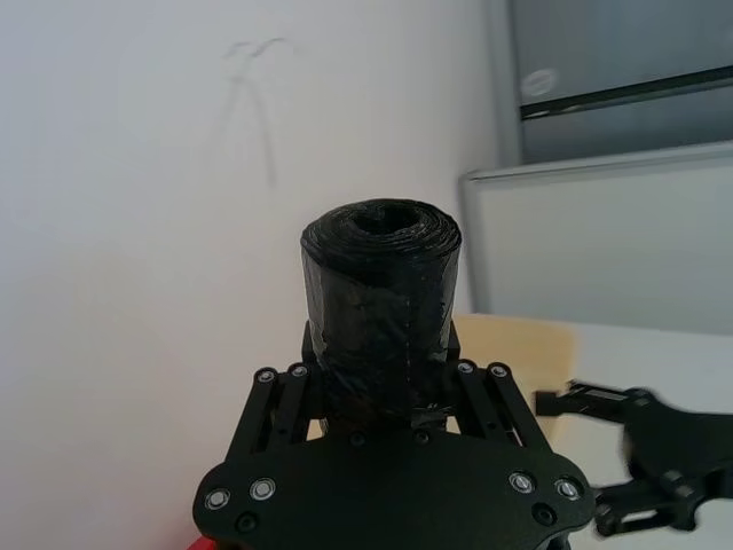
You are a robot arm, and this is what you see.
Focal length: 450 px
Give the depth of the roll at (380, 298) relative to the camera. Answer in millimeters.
Approx. 124 mm.
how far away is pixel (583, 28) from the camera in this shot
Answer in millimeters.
Approx. 995 mm.
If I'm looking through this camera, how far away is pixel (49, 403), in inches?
Approx. 11.5 in.
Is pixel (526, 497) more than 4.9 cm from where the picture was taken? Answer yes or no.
Yes.
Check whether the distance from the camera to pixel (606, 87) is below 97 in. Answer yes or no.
Yes.
